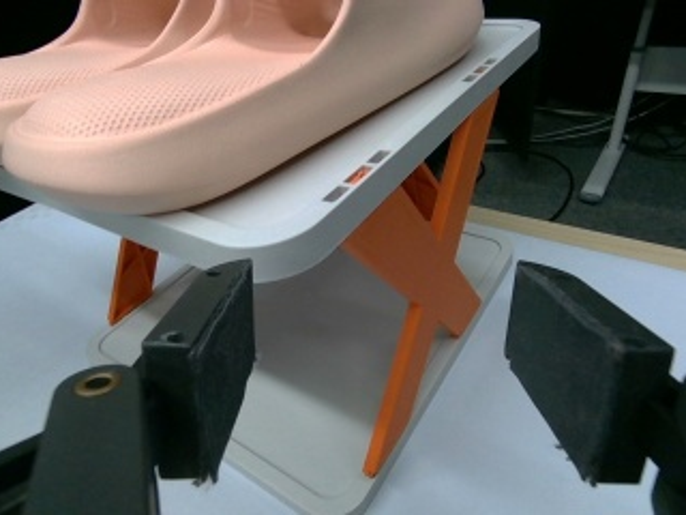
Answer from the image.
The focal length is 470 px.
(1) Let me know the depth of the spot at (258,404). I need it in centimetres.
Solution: Estimated at 28.5 cm.
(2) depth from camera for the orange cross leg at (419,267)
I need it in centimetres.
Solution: Its depth is about 20.8 cm.
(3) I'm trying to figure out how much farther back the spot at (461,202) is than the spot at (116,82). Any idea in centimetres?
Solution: 8.1 cm more distance.
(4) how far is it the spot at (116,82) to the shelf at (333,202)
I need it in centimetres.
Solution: Close to 8.4 cm.
